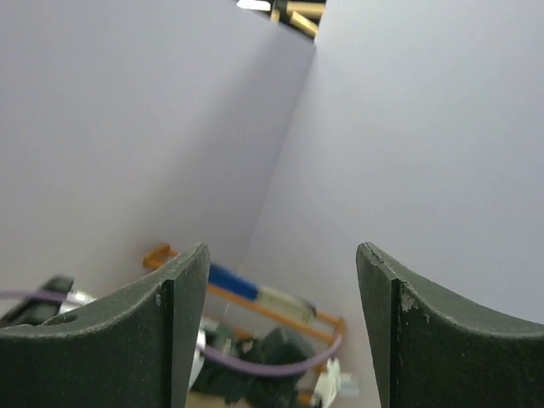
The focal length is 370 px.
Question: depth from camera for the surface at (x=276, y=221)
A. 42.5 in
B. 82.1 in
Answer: A

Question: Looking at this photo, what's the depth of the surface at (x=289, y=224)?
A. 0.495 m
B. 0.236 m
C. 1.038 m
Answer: C

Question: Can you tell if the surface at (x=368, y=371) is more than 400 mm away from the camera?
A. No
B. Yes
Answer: B

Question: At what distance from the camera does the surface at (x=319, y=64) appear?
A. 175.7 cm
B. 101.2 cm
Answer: B

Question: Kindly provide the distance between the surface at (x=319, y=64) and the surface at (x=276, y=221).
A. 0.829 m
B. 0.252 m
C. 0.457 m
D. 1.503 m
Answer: C

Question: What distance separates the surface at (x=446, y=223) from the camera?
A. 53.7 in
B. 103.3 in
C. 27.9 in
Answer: C

